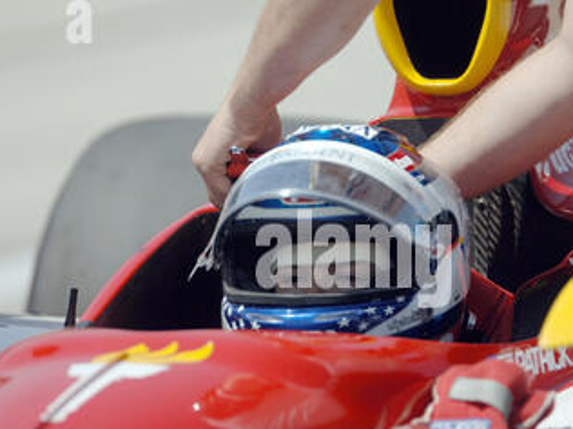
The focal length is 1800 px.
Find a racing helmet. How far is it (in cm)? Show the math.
Pixel: (343, 239)
Endpoints: (214, 230), (468, 250)
Apparent size = sqrt((468 - 214)**2 + (250 - 230)**2) = 255 px
Actual size ~ 29.0 cm
Depth = focal length * actual size / apparent size = 1800 * 29.0 / 255 = 204.7 cm
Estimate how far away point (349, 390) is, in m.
1.85
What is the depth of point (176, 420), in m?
1.78
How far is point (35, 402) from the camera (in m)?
1.81
